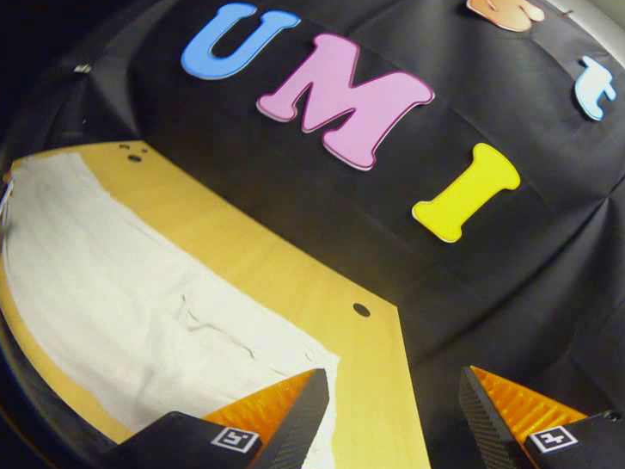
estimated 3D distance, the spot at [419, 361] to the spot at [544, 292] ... 48.6 cm.
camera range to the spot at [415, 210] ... 64.3 cm.
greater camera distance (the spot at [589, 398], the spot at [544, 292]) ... The spot at [544, 292].
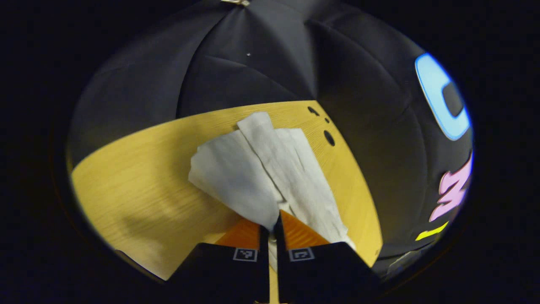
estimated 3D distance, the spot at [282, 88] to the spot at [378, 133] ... 40.4 cm.
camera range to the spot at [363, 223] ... 30.6 cm.
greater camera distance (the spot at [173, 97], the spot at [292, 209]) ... The spot at [173, 97].
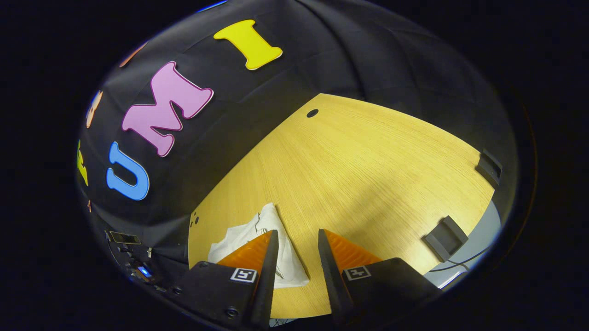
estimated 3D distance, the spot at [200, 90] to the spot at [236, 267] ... 55.4 cm.
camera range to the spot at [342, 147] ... 35.1 cm.
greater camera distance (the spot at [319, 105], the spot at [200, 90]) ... The spot at [319, 105].
